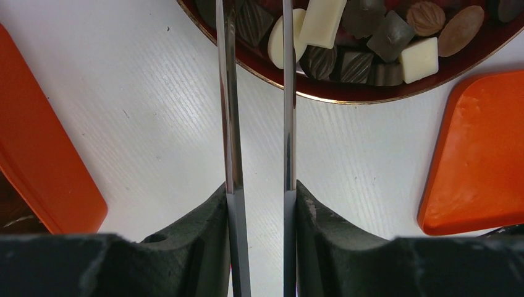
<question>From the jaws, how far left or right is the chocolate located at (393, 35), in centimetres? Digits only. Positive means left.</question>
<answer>-9.2</answer>
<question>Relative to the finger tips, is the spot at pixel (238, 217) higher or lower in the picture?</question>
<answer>Lower</answer>
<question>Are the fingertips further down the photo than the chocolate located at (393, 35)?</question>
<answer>Yes</answer>
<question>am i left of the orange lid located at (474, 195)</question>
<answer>Yes</answer>
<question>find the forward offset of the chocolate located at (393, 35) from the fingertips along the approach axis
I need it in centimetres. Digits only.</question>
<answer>9.8</answer>
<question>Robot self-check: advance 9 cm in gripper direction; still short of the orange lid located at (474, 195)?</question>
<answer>No</answer>
